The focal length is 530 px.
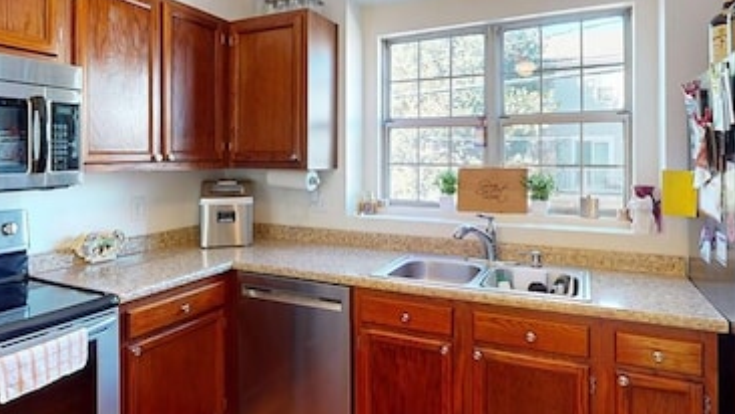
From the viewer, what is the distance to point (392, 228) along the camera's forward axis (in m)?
2.87

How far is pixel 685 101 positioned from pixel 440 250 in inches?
49.0

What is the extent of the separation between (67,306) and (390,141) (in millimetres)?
1959

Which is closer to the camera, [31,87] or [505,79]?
[31,87]

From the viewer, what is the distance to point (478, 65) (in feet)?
9.54

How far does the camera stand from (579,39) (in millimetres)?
2673

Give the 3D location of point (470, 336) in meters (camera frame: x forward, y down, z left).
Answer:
(2.00, 0.50, -0.40)

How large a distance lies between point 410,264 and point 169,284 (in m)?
1.13

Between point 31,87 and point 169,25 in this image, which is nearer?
point 31,87

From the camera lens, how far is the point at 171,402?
84.6 inches

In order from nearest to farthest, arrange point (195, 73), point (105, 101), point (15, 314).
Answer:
point (15, 314)
point (105, 101)
point (195, 73)

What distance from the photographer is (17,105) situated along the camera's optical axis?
1743 millimetres

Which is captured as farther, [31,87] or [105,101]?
[105,101]

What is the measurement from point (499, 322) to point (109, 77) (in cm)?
185

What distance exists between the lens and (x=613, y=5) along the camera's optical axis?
2.52 meters

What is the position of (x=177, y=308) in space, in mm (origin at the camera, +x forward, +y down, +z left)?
(2159, 425, 792)

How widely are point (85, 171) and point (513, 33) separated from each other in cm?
217

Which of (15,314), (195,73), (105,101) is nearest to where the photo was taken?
(15,314)

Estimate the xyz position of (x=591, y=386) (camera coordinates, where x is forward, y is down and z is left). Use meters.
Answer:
(1.81, 0.63, -0.78)

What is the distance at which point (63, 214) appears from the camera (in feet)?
7.51

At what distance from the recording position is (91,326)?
1.72 metres

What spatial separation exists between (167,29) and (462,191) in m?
1.58

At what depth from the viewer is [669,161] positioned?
224cm
